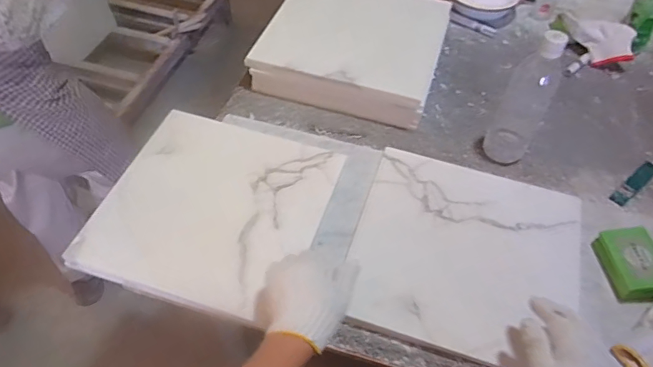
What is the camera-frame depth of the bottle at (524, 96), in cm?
69.4
